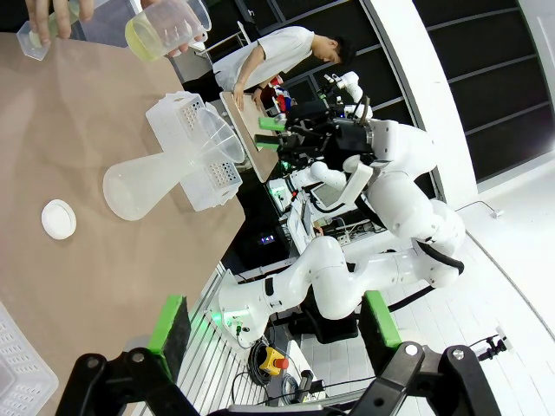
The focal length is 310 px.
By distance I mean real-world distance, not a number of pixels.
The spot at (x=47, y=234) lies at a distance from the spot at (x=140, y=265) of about 18.3cm.
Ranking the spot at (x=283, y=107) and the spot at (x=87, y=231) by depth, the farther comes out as the spot at (x=283, y=107).
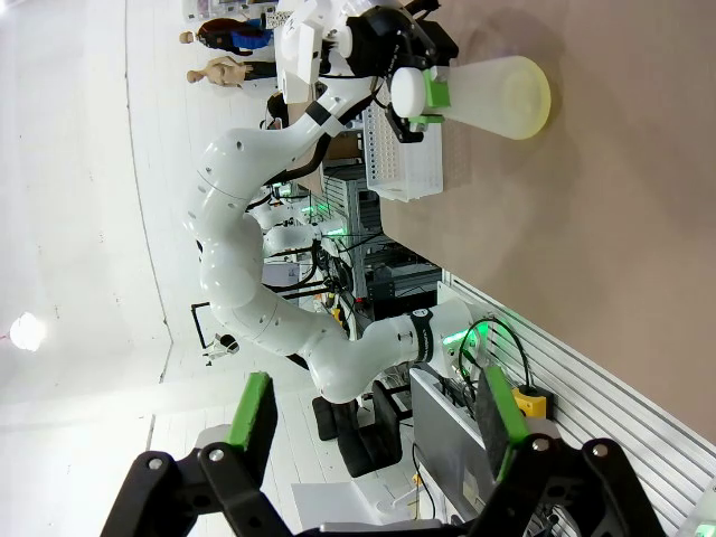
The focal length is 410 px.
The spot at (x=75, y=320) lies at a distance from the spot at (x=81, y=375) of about 54.3cm.
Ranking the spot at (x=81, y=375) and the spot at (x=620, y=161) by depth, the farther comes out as the spot at (x=81, y=375).
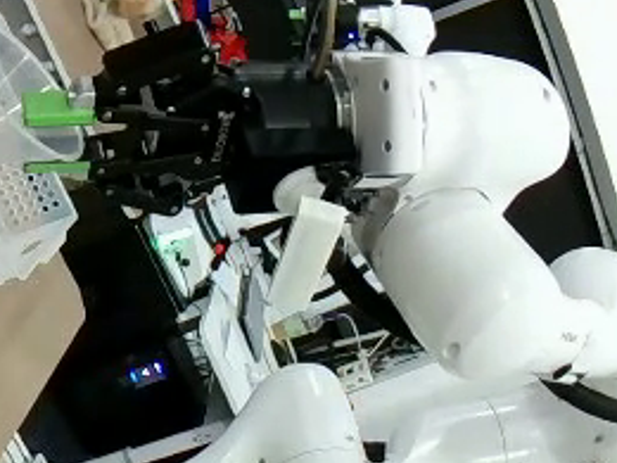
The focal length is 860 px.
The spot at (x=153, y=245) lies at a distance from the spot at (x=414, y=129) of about 153.5cm.
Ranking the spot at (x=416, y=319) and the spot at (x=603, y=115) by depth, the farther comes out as the spot at (x=603, y=115).
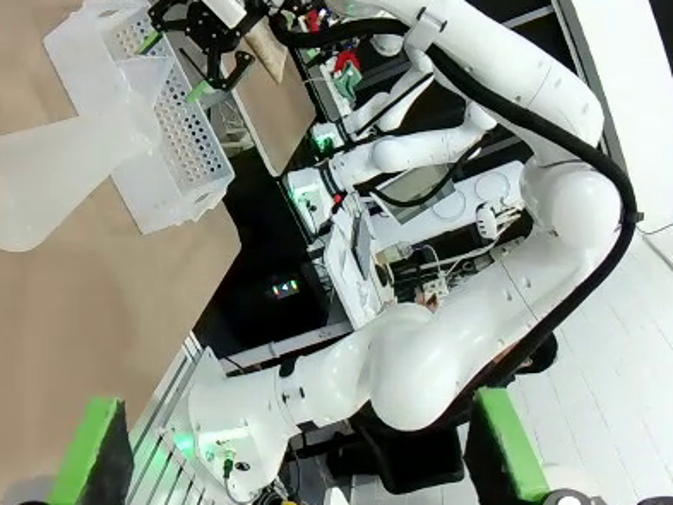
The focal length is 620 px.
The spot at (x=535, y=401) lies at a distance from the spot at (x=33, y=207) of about 357.6cm.
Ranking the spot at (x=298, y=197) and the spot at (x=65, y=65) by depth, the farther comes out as the spot at (x=298, y=197).
